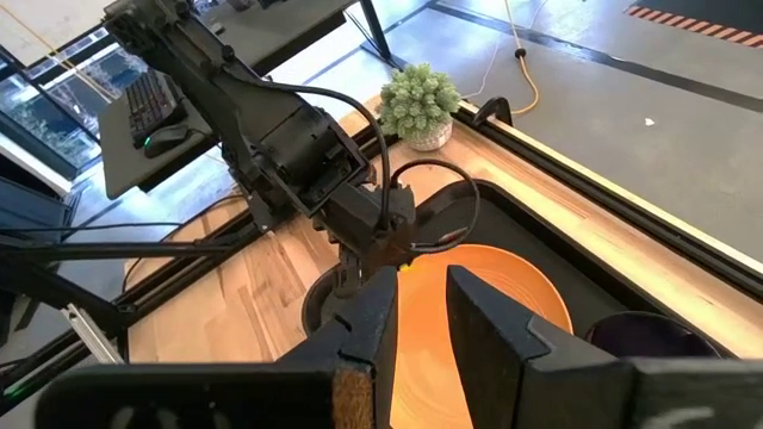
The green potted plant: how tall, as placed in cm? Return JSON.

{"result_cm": 13.0}

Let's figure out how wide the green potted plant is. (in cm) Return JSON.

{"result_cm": 13.4}

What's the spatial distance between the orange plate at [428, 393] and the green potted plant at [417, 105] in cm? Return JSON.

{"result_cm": 43.6}

